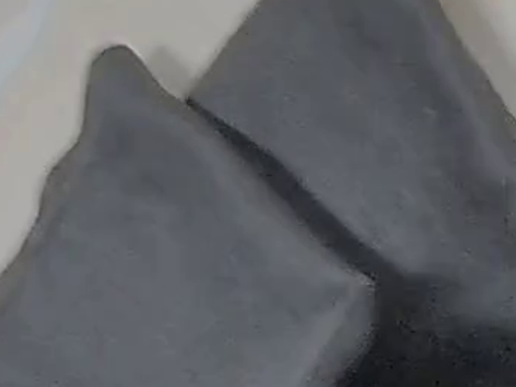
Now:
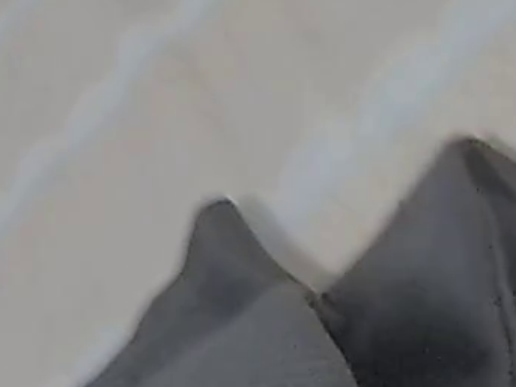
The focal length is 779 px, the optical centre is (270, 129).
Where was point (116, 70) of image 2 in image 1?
out of view
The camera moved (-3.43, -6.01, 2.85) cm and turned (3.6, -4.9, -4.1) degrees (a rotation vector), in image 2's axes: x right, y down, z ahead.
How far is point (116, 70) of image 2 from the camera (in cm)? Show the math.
In image 1: out of view, so can't triangulate
Depth by eye ~ 24.8 cm
